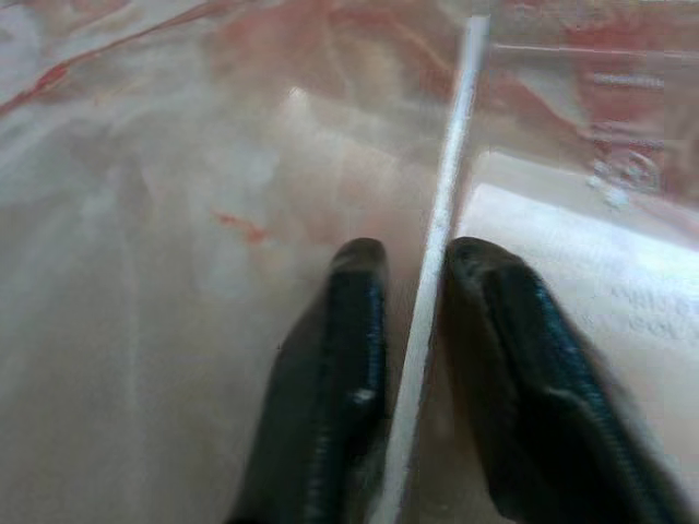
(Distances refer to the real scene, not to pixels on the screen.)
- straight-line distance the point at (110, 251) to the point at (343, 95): 89mm
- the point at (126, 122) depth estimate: 146mm
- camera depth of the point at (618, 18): 150mm
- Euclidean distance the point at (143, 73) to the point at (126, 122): 47mm
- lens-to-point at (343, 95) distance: 151mm
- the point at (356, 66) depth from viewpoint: 159mm
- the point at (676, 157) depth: 119mm
